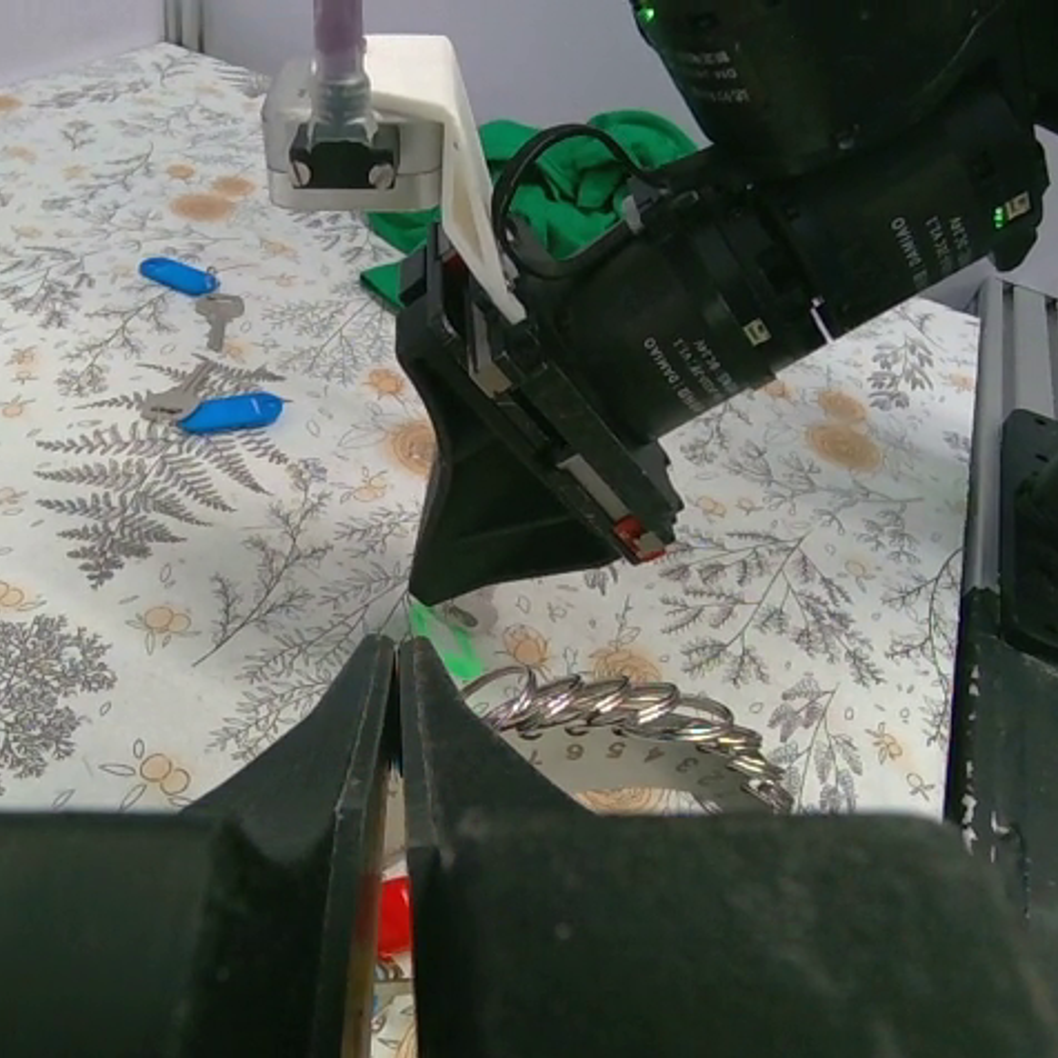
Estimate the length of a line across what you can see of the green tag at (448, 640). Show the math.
Physical size ≈ 3.9 cm
Opposite edges: (414, 600), (479, 676)
Apparent size = sqrt((479 - 414)^2 + (676 - 600)^2) = 100 px
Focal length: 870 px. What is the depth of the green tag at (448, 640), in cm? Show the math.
Distance = focal length * physical size / apparent size = 870 * 3.9 / 100 = 33.9 cm
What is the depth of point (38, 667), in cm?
28.6
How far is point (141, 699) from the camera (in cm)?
28.3
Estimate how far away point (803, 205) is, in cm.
19.3
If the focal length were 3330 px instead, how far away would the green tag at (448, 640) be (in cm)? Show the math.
Distance = focal length * physical size / apparent size = 3330 * 3.9 / 100 = 129.9 cm
